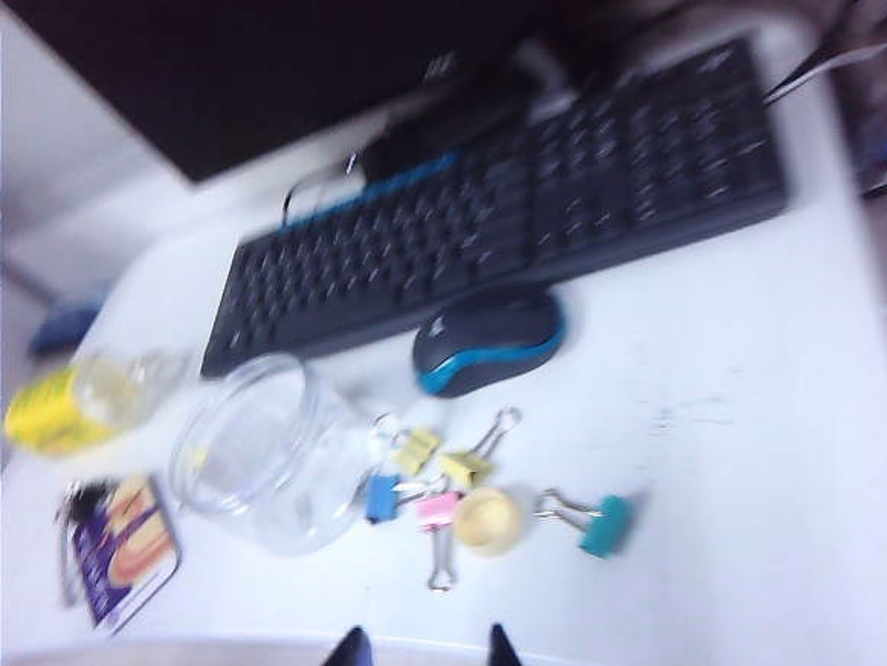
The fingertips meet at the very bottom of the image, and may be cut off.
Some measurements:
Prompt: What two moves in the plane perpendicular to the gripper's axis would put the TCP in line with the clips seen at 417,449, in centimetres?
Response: Go 4.2 cm to the left and 16.6 cm down.

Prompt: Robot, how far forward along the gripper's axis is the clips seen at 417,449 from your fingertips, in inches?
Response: That'd be 9.8 in.

